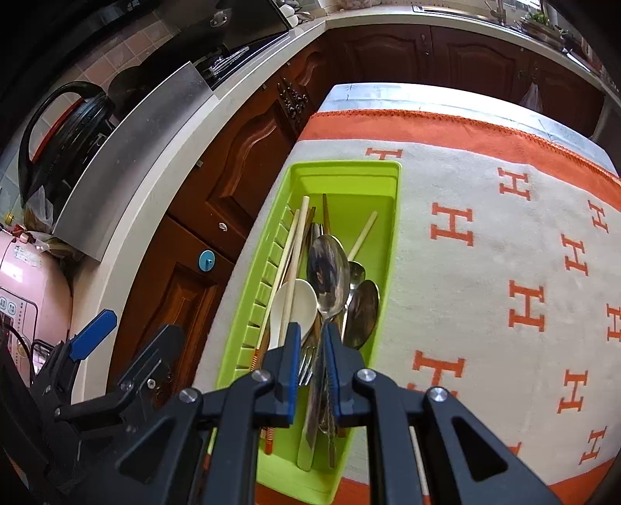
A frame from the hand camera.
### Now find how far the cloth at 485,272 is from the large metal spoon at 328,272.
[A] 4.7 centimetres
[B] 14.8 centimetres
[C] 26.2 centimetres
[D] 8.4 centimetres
B

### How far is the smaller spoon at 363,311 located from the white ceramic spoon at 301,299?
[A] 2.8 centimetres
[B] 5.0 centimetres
B

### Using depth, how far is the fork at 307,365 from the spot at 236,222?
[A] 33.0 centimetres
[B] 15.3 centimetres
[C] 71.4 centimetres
A

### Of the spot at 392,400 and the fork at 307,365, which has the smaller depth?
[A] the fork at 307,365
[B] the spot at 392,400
B

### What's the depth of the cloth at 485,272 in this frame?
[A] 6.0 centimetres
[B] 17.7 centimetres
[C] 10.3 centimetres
B

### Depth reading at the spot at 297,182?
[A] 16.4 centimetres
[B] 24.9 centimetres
B

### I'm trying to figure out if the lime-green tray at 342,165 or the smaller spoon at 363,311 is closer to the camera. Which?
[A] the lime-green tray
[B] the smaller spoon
B

